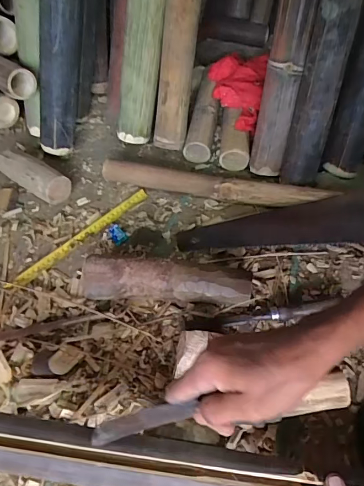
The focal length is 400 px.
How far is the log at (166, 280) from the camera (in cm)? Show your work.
Opposite edges: (80, 277), (252, 283)
True size ≈ 26.2 cm
Size in the image = sqrt((252 - 80)^2 + (283 - 277)^2) = 172 px
Distance = focal length * true size / size in the image = 400 * 26.2 / 172 = 60.9 cm
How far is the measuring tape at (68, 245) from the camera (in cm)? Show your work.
Opposite edges: (8, 289), (146, 192)
True size ≈ 30.2 cm
Size in the image = sqrt((146 - 8)^2 + (289 - 192)^2) = 169 px
Distance = focal length * true size / size in the image = 400 * 30.2 / 169 = 71.5 cm
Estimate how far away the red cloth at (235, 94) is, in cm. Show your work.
Opposite edges: (237, 55), (238, 130)
True size ≈ 15.6 cm
Size in the image = sqrt((238 - 237)^2 + (130 - 55)^2) = 75 px
Distance = focal length * true size / size in the image = 400 * 15.6 / 75 = 83.2 cm
